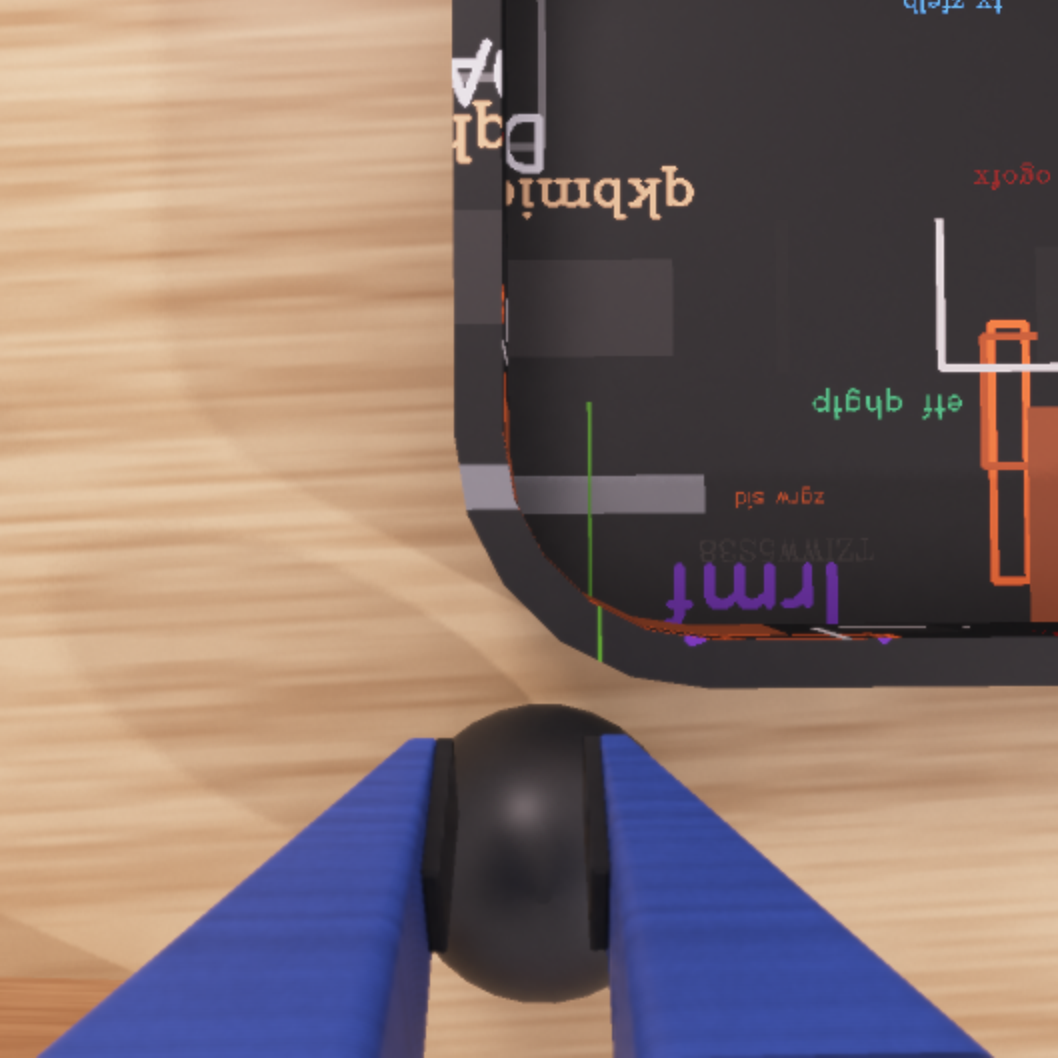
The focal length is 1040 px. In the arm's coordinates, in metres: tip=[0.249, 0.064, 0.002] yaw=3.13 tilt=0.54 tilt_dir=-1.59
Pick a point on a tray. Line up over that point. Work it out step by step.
Tray: at (871, 325)
Going straight down, the gripper lands at: (523, 737)
Error right in the picture ≈ 0.060 m
Error up in the picture ≈ 0.064 m
Picture right, in the arm's axes = (cos(yaw), sin(yaw)) = (cos(3.13), sin(3.13)) = (-1.000, 0.012)
Picture up, in the arm's axes = (-sin(yaw), cos(yaw)) = (-0.012, -1.000)
Move = error right × picture right + error up × picture up = 0.060 × (-1.000, 0.012) + 0.064 × (-0.012, -1.000) = (-0.061, -0.063) m
Target = tip + move = (0.249, 0.064) + (-0.061, -0.063) = (0.188, 0.001) m
Length of the move = √((-0.061)² + (-0.063)²) = 0.088 m
Lined up to begin with (within 0.02 m)? 0.088 ≥ 0.02, so no
